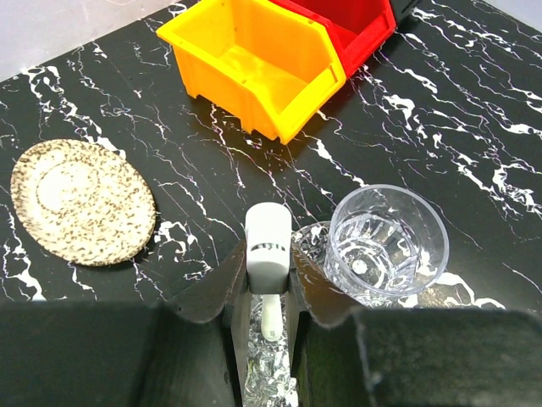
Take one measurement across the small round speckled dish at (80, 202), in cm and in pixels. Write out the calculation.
Real size ≈ 12.3 cm
Edge pixels: (55, 255), (109, 149)
Size in the image = √((109 − 55)² + (255 − 149)²) = 119 px
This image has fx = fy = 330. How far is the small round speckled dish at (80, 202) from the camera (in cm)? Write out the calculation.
Depth = focal length × real size / size in the image = 330 × 12.3 / 119 = 34.1 cm
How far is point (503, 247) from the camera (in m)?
0.33
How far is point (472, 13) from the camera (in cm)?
48.8
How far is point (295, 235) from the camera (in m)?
0.33
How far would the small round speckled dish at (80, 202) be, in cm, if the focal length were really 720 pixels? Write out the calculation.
Depth = focal length × real size / size in the image = 720 × 12.3 / 119 = 74.4 cm
